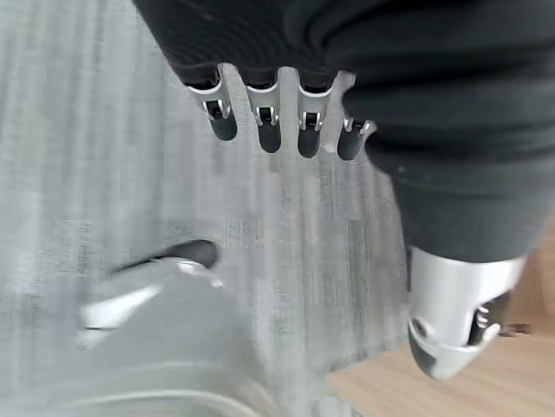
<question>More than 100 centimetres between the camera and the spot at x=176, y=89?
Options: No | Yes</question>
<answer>No</answer>
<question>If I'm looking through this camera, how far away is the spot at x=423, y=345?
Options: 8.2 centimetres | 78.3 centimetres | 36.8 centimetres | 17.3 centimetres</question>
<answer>8.2 centimetres</answer>
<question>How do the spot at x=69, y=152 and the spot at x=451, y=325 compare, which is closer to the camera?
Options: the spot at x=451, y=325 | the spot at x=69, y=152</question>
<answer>the spot at x=451, y=325</answer>
